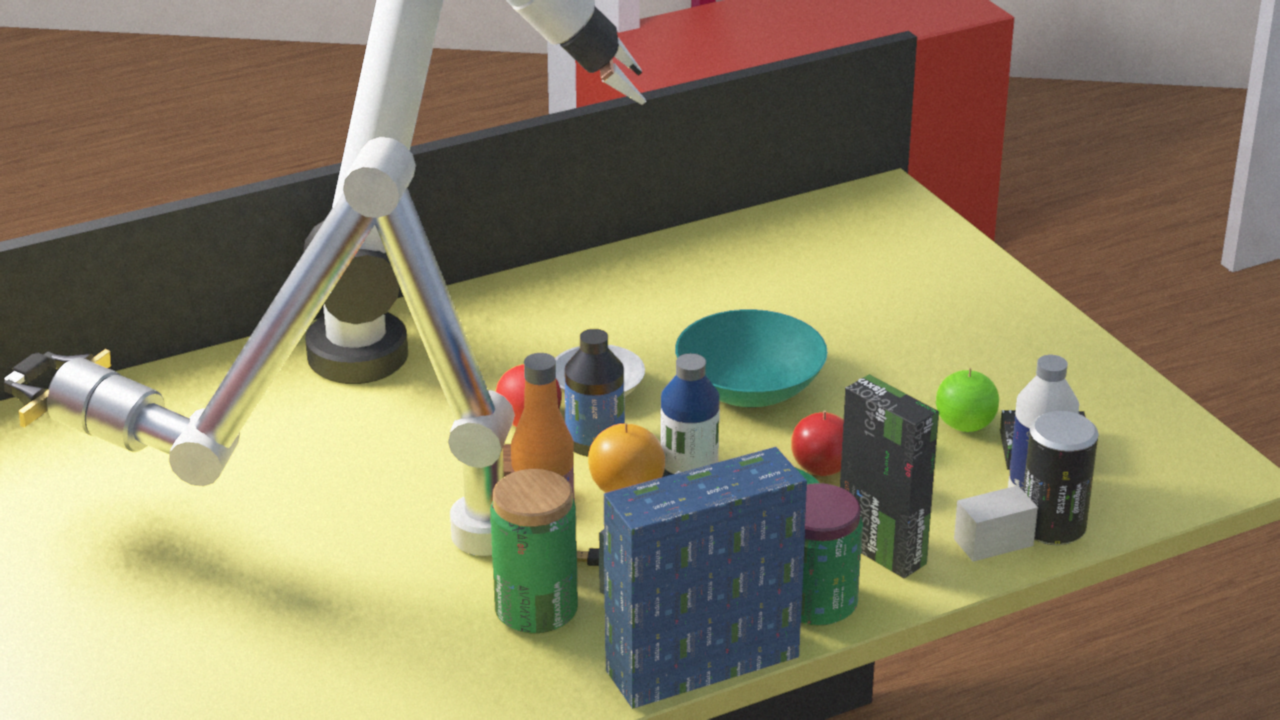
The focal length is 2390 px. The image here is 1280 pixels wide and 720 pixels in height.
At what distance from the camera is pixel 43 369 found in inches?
93.94

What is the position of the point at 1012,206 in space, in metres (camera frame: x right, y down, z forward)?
(0.742, -0.306, 4.764)

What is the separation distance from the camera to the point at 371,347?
261.3cm

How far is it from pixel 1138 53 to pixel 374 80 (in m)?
3.061

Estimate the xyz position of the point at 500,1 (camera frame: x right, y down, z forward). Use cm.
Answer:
(-30.9, -79.4, 529.3)

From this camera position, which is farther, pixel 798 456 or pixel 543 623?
pixel 798 456

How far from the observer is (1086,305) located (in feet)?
14.600

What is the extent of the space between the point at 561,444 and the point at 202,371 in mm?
559

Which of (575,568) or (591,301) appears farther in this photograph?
(591,301)

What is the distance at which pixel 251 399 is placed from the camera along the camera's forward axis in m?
2.258

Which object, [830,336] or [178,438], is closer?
[178,438]

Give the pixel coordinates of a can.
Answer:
(1060, 475)

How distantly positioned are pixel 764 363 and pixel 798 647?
1.623ft

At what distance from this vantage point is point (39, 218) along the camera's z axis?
15.515 feet

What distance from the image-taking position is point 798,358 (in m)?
2.624

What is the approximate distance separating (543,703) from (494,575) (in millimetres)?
140

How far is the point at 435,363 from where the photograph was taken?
2.259 meters

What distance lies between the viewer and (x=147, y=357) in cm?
264.8
